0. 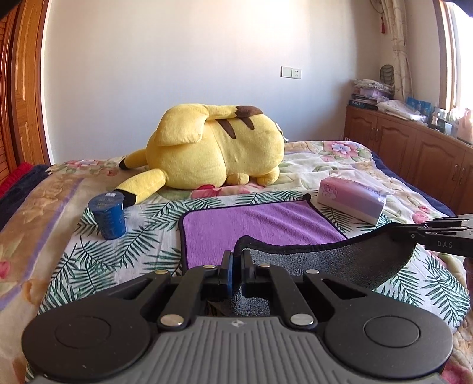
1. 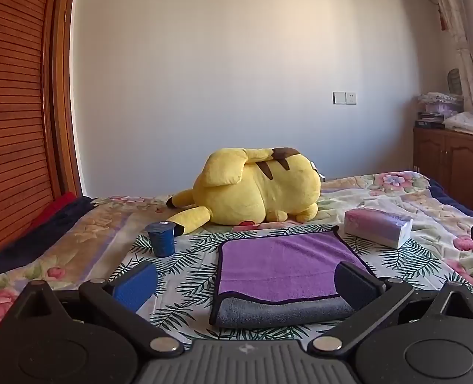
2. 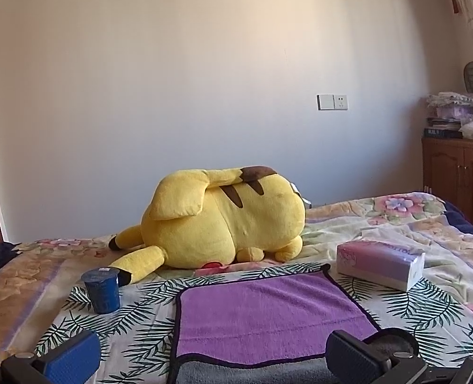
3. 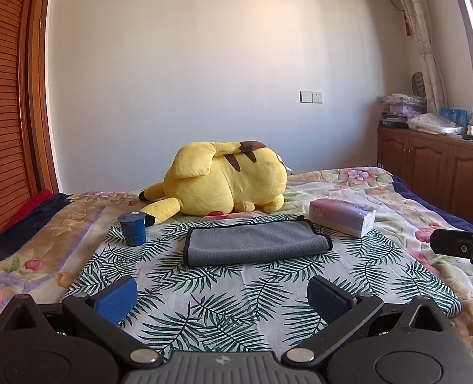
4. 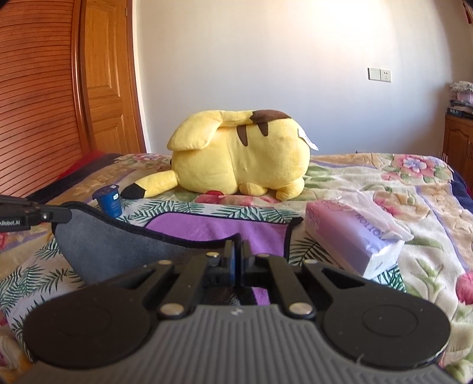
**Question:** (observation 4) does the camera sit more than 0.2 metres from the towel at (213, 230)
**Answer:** yes

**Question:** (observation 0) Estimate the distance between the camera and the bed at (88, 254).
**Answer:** Approximately 0.295 metres.

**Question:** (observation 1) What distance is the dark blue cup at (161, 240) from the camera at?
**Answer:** Maybe 0.569 metres.

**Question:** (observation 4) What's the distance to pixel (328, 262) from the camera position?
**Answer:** I'd say 0.289 metres.

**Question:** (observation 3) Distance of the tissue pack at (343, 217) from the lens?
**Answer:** I'd estimate 0.583 metres.

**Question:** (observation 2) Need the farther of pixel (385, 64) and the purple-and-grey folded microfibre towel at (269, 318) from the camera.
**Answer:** Pixel (385, 64) lies farther out.

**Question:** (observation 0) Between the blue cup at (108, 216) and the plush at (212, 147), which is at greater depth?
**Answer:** The plush lies farther out.

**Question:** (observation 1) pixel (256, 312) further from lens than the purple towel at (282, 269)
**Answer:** no

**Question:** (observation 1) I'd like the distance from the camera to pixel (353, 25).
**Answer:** Pixel (353, 25) sits about 1.553 metres away.

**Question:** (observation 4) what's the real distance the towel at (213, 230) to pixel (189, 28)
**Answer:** Close to 1.668 metres.

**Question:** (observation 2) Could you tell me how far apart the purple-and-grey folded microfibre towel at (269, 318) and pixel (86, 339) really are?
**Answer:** It comes to 0.405 metres.

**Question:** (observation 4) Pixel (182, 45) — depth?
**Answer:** Roughly 1.386 metres from the viewpoint.

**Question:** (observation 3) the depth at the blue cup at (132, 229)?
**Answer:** 0.547 metres, roughly.

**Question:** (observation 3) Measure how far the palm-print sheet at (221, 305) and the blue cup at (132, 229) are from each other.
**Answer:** Best guess: 0.291 metres.

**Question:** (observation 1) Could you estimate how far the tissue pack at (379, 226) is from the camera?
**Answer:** The camera is 0.552 metres from the tissue pack at (379, 226).

